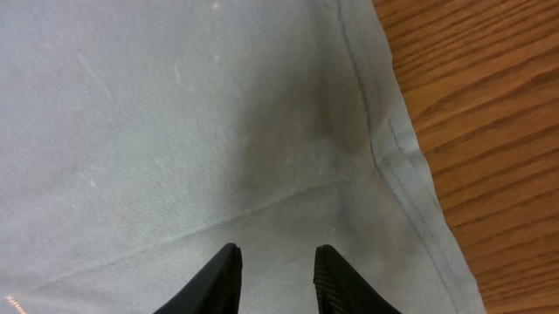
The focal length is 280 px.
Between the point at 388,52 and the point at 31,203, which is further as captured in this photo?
the point at 31,203

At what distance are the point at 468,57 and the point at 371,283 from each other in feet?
0.393

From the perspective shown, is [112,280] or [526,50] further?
[112,280]

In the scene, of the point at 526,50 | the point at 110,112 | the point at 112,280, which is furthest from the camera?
the point at 112,280

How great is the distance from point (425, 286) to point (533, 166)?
78 millimetres

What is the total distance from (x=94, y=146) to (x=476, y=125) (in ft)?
0.614

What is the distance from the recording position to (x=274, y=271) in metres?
0.157

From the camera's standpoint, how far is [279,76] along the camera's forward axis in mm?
130

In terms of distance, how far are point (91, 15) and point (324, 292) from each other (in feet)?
0.507

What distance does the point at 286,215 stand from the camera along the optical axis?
148 millimetres

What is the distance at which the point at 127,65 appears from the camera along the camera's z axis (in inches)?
5.35

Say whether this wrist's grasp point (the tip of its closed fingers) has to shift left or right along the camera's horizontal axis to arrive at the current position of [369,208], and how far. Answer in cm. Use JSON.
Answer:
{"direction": "right", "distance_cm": 4.6}

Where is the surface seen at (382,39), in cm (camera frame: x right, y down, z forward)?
(4.5, -5.0, 12.1)

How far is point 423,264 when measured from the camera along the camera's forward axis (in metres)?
0.146

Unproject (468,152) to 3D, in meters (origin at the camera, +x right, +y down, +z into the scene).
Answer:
(0.088, -0.002, 0.129)

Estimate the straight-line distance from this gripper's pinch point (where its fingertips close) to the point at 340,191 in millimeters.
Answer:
58

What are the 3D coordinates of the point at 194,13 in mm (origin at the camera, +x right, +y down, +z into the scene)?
(-37, -64, 126)

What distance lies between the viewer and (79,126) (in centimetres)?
14.7

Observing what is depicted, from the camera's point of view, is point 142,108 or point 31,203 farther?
point 31,203

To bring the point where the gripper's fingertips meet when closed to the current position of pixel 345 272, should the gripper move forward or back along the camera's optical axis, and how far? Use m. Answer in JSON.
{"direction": "back", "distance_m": 0.024}

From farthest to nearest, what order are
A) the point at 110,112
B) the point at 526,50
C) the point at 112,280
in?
the point at 112,280
the point at 110,112
the point at 526,50

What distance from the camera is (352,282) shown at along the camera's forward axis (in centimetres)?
6.6

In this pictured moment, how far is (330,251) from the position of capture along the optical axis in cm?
8.5

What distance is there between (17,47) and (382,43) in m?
0.175

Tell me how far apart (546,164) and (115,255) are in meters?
0.227

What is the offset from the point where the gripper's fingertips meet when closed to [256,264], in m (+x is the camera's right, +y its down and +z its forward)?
(-0.011, 0.026, 0.062)

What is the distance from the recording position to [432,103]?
12.5 centimetres
